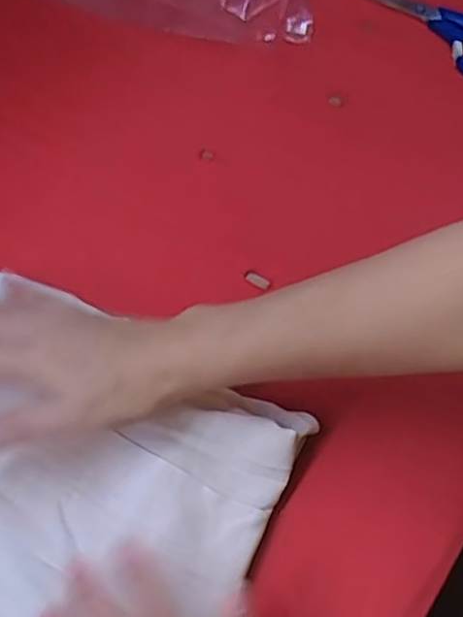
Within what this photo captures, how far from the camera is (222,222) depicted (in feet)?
1.754

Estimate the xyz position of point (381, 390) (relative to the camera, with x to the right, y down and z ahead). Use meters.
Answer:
(0.101, 0.055, 0.418)

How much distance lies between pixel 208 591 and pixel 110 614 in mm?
58

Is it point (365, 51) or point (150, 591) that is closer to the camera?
point (150, 591)

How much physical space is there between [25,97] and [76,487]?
1.118ft

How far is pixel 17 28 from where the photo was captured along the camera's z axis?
0.608m

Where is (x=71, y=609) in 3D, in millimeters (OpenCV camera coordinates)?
(-84, 159, 336)

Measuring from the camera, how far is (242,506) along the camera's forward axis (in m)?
0.381

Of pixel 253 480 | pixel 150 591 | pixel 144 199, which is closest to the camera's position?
pixel 150 591

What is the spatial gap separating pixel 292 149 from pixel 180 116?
0.096 meters

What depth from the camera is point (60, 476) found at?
384 mm

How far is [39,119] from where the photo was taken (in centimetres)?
55.6

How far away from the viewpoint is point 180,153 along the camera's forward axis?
1.777 feet

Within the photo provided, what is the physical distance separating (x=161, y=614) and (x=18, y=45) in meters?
0.491

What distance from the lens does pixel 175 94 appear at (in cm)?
55.6

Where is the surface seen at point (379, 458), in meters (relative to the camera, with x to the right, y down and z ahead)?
(0.098, 0.100, 0.413)

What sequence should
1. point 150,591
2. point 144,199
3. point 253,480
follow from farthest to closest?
1. point 144,199
2. point 253,480
3. point 150,591

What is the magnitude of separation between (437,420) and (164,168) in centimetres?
29.3

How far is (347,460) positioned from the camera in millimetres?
413

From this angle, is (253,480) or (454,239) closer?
(454,239)

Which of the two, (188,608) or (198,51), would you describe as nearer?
(188,608)

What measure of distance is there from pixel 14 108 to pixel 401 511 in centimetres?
44.0

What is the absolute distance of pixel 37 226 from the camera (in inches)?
20.45
